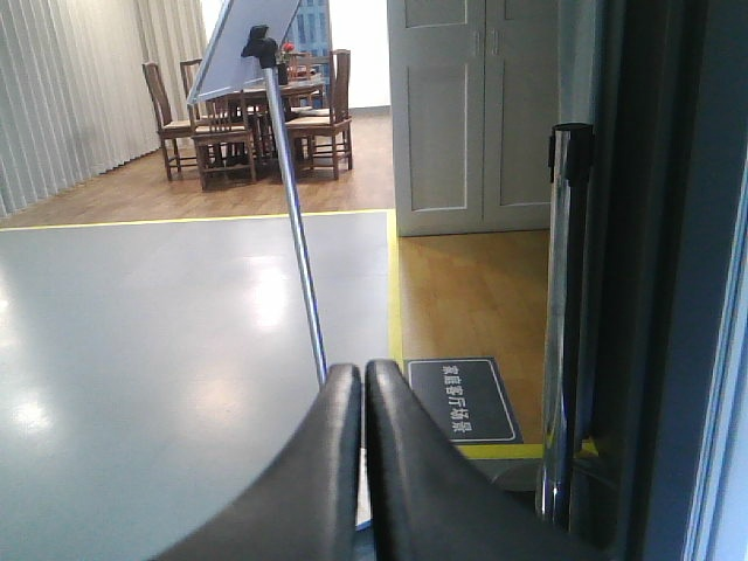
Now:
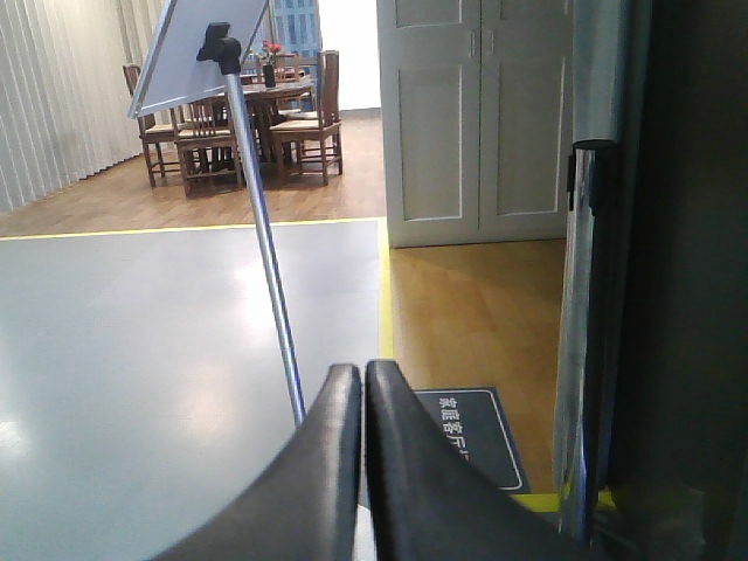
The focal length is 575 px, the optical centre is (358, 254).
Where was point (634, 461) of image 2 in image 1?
[611, 408]
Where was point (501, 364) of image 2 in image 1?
[500, 338]
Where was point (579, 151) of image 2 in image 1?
[558, 132]
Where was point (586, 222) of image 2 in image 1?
[563, 192]
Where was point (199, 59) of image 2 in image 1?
[243, 55]
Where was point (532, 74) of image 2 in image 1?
[533, 72]
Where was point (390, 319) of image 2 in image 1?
[398, 300]
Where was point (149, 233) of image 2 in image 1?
[168, 223]
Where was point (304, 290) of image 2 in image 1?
[317, 274]
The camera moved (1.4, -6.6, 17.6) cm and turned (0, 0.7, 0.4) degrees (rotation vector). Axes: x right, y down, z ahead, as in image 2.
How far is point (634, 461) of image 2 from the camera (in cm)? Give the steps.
Match in image 1: (611, 408)
Lens distortion: small
With the camera's turn undone = (611, 408) rotated by (0, -0.7, -0.4) degrees = (604, 405)
Shift in y = 405 − 461 = -56 px
Pixels from centre = 405 − 254 = 151 px
Depth = (focal length × move down − pixels from centre × move ahead) ÷ shift = (575 × (-6.6) − 151 × 17.6) ÷ (-56) = (-3795 − 2657.6) ÷ (-56) = -6452.6 ÷ (-56) = 115.2 cm
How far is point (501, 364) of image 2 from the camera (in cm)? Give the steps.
Match in image 1: (500, 338)
Lens distortion: small
With the camera's turn undone = (500, 338) rotated by (0, -0.7, -0.4) degrees = (493, 337)
Shift in y = 337 − 364 = -27 px
Pixels from centre = 337 − 254 = 83 px
Depth = (focal length × move down − pixels from centre × move ahead) ÷ shift = (575 × (-6.6) − 83 × 17.6) ÷ (-27) = (-3795 − 1460.8) ÷ (-27) = -5255.8 ÷ (-27) = 194.7 cm
